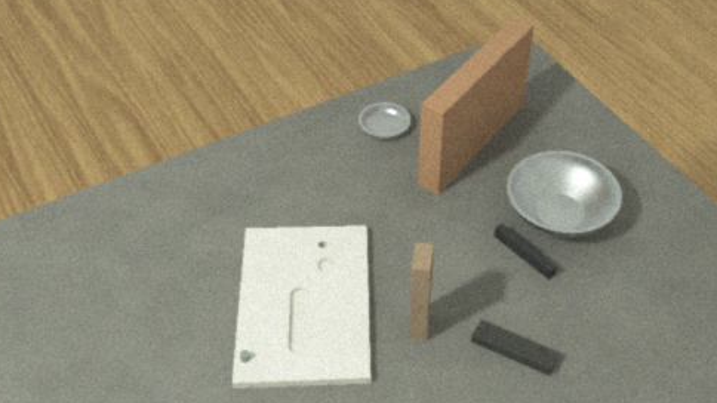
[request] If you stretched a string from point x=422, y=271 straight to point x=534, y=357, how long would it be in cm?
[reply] about 12.7 cm
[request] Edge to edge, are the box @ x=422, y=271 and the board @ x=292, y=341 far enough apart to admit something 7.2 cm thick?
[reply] no
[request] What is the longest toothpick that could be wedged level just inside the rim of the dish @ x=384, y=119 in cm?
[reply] about 4.8 cm
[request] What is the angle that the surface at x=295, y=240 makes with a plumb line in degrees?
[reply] about 90 deg
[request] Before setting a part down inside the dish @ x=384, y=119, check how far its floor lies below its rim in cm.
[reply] about 0.8 cm
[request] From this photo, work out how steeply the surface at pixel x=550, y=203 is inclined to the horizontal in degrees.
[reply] about 1 deg
